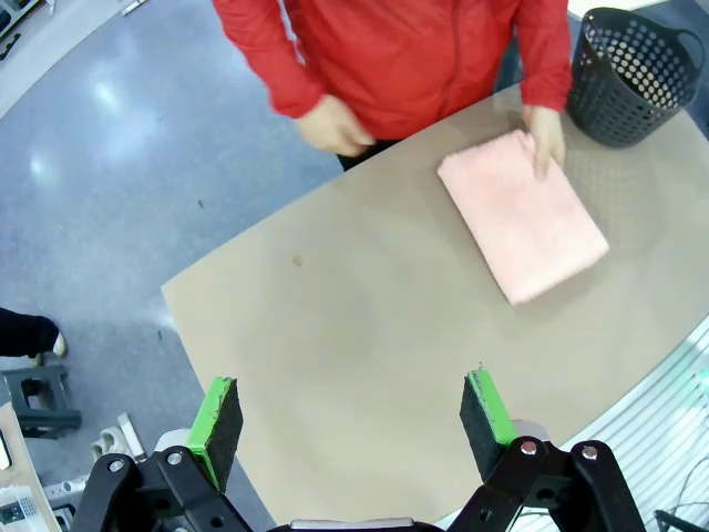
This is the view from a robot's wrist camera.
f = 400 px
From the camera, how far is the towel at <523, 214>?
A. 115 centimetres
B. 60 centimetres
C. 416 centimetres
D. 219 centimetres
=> B.
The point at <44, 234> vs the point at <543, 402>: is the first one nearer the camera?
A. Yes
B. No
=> B.
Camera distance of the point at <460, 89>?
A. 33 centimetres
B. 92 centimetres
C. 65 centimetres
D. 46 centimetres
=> C.
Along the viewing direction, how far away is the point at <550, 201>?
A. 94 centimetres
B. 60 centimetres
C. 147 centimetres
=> B.
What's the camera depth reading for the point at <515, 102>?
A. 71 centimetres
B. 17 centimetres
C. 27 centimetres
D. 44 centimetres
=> A.
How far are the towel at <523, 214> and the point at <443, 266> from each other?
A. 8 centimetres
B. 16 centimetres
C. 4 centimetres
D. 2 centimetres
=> B.
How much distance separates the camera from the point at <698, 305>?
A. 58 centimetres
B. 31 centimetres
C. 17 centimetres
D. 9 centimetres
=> A.
